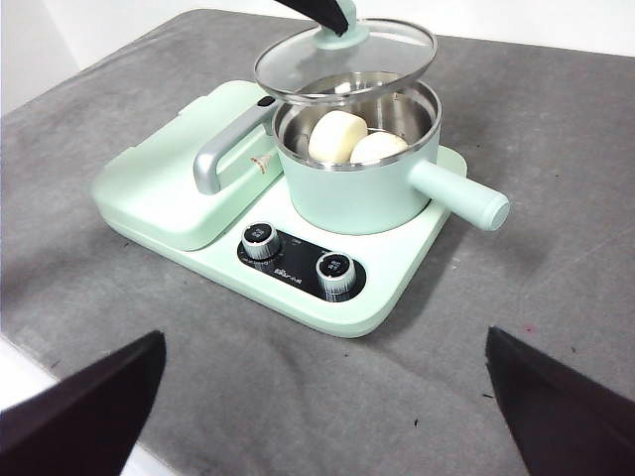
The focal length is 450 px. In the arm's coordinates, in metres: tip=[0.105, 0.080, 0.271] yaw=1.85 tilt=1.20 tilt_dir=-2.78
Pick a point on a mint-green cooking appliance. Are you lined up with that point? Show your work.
Mint-green cooking appliance: at (267, 233)
Spot straight below the gripper: below the image
Error right in the image ~ -0.086 m
Error up in the image ~ 0.236 m
Image right, in the arm's axes = (cos(yaw), sin(yaw)) = (cos(1.85), sin(1.85)) = (-0.276, 0.961)
Image up, in the arm's axes = (-sin(yaw), cos(yaw)) = (-0.961, -0.276)
Move = error right * image right + error up * image up = -0.086 * (-0.276, 0.961) + 0.236 * (-0.961, -0.276) = (-0.203, -0.148) m
Target = tip + move = (0.105, 0.080) + (-0.203, -0.148) = (-0.098, -0.068) m
Distance to move = sqrt((-0.203)**2 + (-0.148)**2) = 0.251 m
Lined up (within 0.02 m)? 0.251 >= 0.02, so no
